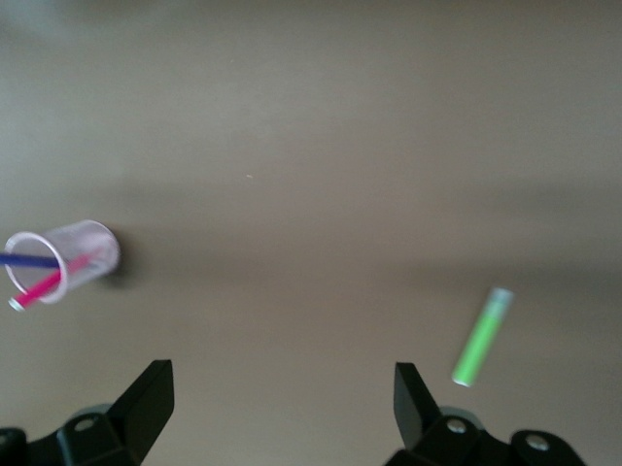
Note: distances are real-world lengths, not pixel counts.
Q: From pixel x=252, y=112, how far is pixel x=395, y=121?
A: I get 16.9 cm.
Q: Find a green pen. Give the pixel, then the depth in cm.
A: x=482, y=337, 44.3 cm
